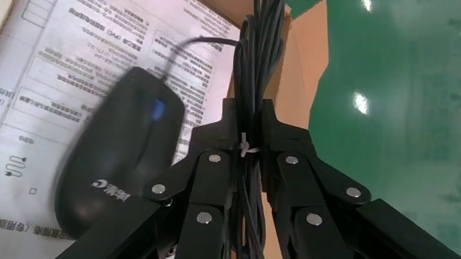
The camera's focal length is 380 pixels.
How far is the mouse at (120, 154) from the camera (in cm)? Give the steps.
Actual span ≈ 10.9 cm
Endpoints: (64, 232), (169, 88)
Span in the image = √((169 − 64)² + (232 − 88)²) = 178 px
Distance = focal length × actual span / span in the image = 380 × 10.9 / 178 = 23.3 cm
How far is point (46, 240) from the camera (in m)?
0.21
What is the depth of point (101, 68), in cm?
23.8
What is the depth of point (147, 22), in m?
0.26
